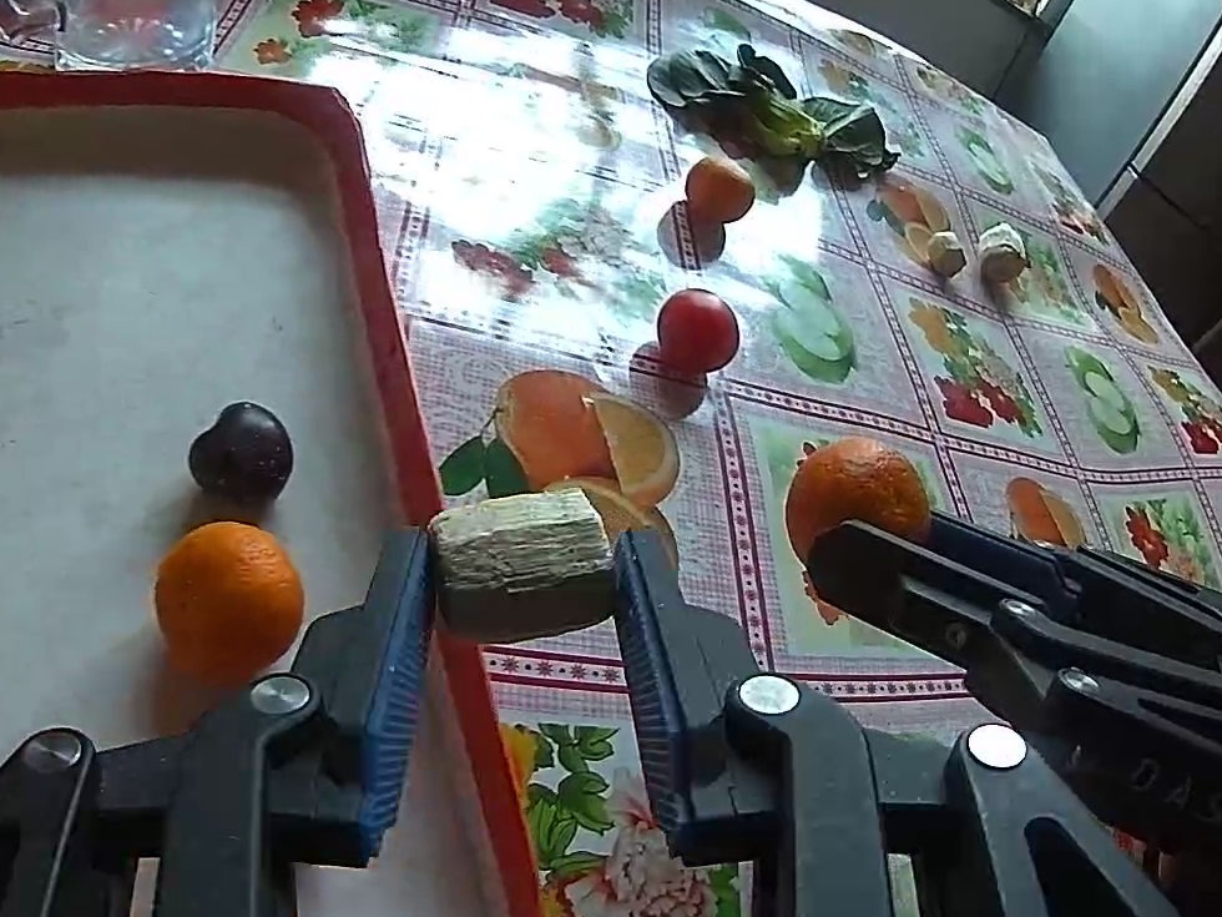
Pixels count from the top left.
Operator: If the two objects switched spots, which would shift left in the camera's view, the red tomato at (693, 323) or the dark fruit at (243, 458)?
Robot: the red tomato
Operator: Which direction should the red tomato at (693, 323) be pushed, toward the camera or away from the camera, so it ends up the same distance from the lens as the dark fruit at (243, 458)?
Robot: toward the camera
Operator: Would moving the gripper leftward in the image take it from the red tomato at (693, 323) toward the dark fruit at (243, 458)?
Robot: yes
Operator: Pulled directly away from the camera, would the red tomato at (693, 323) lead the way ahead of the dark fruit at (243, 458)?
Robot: yes
